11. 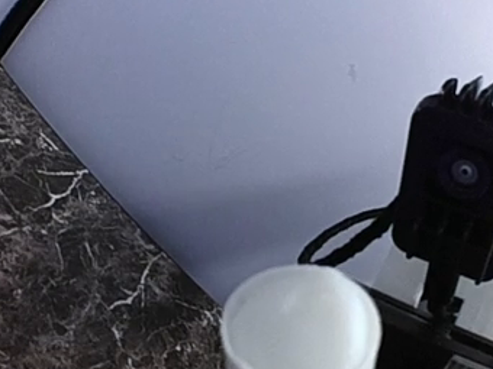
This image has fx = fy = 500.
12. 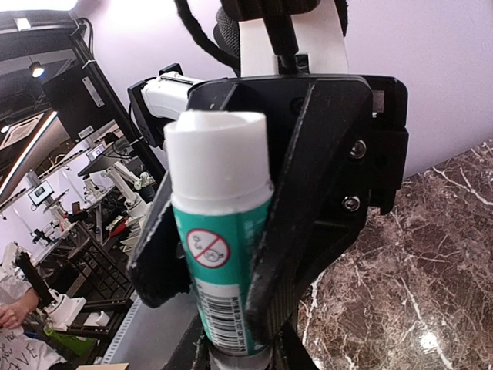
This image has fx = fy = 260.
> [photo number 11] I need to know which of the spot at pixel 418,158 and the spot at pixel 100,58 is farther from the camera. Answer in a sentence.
Ranking the spot at pixel 418,158 and the spot at pixel 100,58 by depth, the farther comes out as the spot at pixel 100,58.
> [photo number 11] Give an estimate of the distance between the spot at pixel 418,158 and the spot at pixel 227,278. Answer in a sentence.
From the spot at pixel 418,158 to the spot at pixel 227,278 it is 0.708 m.
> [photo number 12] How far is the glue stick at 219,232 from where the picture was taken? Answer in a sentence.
Seen from the camera, the glue stick at 219,232 lies at a depth of 0.052 m.
